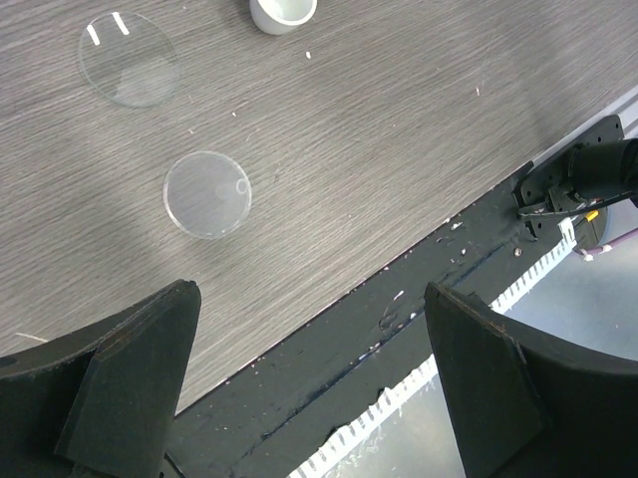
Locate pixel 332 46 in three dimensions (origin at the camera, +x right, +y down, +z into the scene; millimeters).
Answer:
(10, -161, 321)

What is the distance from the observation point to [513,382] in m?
0.08

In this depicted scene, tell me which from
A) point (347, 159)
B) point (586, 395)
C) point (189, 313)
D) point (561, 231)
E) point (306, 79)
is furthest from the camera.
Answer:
point (561, 231)

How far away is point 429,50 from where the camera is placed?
36.3 centimetres

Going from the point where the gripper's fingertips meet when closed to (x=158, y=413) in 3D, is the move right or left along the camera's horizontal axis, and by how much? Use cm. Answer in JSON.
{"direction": "left", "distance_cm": 4.2}

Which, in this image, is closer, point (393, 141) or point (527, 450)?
point (527, 450)

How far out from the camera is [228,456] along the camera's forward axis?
306 millimetres

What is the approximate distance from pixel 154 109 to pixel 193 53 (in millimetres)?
50

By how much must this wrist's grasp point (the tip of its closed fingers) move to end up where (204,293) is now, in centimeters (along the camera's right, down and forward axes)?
(-8.2, 2.1, 14.1)

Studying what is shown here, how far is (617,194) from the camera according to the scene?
15.94 inches

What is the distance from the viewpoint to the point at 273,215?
0.31 m

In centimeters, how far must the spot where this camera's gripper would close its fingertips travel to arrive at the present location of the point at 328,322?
19.5

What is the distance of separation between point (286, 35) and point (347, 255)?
0.603 ft

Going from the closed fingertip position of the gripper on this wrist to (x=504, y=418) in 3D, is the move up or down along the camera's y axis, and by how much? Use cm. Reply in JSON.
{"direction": "down", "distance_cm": 2.2}

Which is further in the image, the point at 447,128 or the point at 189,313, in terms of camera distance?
the point at 447,128

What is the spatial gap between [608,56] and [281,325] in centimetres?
51.6

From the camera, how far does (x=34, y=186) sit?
0.791 feet

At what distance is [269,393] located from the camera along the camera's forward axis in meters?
0.32

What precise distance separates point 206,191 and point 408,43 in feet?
0.74

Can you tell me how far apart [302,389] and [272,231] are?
13.7 centimetres

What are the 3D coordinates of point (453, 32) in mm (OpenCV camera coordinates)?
(128, -201, 374)

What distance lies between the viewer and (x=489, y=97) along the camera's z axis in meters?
0.40

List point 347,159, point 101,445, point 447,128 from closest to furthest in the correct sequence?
point 101,445
point 347,159
point 447,128

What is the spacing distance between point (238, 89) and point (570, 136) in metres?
0.40

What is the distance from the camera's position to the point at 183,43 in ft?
0.89

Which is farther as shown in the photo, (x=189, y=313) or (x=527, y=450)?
(x=189, y=313)

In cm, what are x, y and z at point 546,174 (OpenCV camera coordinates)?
(25.1, -7.3, 42.9)
